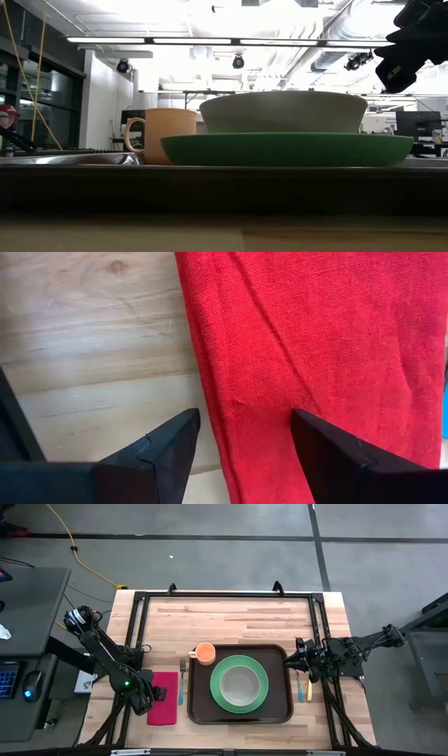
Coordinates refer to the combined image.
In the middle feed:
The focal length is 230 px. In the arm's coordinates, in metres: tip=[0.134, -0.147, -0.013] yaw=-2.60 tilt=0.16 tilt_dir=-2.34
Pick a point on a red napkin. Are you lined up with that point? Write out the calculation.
Red napkin: at (316, 335)
Where the gripper would land: (246, 419)
Error right in the image ≈ 0.034 m
Error up in the image ≈ 0.039 m
Image right, in the arm's axes = (cos(yaw), sin(yaw)) = (cos(-2.60), sin(-2.60)) = (-0.857, -0.516)
Image up, in the arm's axes = (-sin(yaw), cos(yaw)) = (0.516, -0.857)
Move = error right * image right + error up * image up = 0.034 * (-0.857, -0.516) + 0.039 * (0.516, -0.857) = (-0.009, -0.051) m
Target = tip + move = (0.134, -0.147) + (-0.009, -0.051) = (0.125, -0.198) m
Length of the move = sqrt((-0.009)^2 + (-0.051)^2) = 0.052 m
Lined up (within 0.02 m)? 0.052 >= 0.02, so no
